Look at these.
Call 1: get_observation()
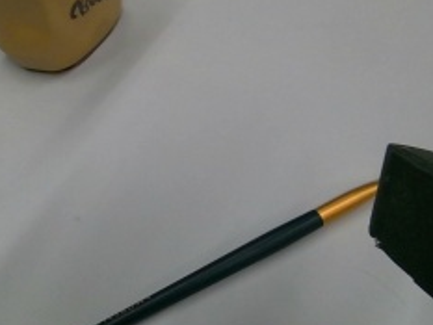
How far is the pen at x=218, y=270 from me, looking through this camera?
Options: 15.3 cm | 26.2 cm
15.3 cm
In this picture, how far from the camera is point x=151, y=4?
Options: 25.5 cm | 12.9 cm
25.5 cm
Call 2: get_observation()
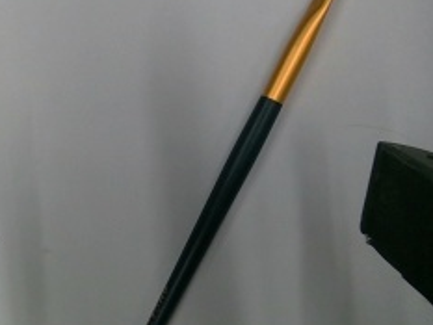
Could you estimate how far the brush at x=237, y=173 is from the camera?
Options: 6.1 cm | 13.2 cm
13.2 cm
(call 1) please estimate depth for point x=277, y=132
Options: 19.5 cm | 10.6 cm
19.5 cm
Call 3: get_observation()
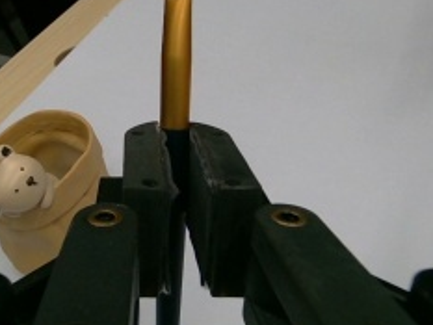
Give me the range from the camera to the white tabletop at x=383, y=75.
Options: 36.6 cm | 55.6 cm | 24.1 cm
36.6 cm
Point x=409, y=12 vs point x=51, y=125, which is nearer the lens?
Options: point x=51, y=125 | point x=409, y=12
point x=51, y=125
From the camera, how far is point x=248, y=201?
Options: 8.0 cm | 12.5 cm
8.0 cm
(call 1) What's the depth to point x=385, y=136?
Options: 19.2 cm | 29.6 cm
19.2 cm
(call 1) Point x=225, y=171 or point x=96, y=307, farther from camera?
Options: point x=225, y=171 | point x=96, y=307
point x=225, y=171
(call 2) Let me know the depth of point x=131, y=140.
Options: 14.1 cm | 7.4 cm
14.1 cm
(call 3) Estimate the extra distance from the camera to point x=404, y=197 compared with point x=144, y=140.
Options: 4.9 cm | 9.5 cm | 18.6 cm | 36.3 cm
18.6 cm
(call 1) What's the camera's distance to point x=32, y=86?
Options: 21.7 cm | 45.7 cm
21.7 cm
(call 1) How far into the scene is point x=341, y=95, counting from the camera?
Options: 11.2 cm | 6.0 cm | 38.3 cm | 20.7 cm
20.7 cm
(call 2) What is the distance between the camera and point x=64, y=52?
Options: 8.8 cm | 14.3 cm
14.3 cm
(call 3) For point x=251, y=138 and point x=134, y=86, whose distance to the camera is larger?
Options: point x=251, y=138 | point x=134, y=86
point x=134, y=86
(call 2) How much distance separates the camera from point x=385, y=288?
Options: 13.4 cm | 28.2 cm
13.4 cm
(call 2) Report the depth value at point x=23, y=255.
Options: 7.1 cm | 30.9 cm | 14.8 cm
14.8 cm
